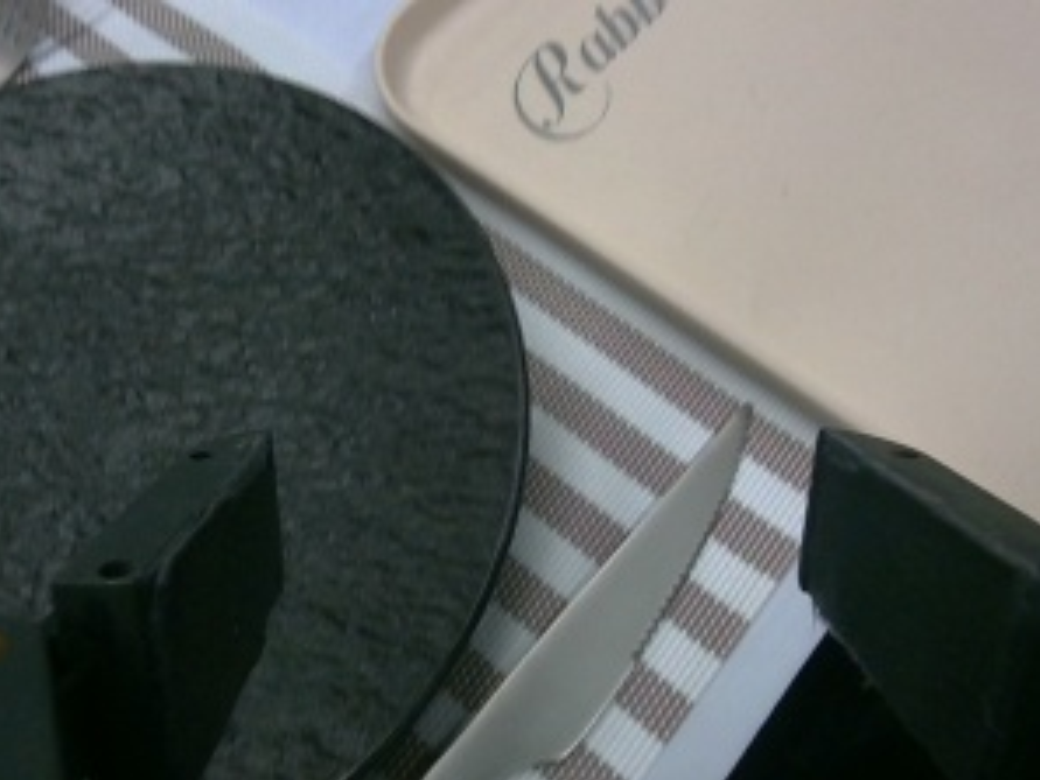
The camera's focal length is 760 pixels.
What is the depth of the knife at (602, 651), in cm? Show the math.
True span ≈ 2.0 cm
Edge pixels: (559, 616), (629, 674)
Span in the image = √((629 − 559)² + (674 − 616)²) = 91 px
Distance = focal length × true span ÷ span in the image = 760 × 2.0 ÷ 91 = 16.7 cm
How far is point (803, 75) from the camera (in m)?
0.23
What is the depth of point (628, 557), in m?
0.18
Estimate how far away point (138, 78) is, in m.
0.21
